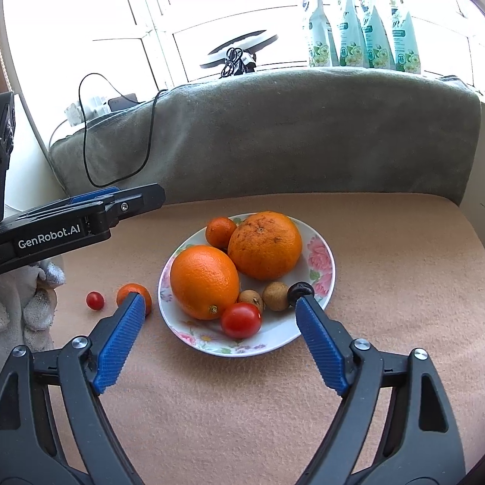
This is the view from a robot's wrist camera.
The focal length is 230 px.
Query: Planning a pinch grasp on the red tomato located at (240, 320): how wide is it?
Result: 33 millimetres.
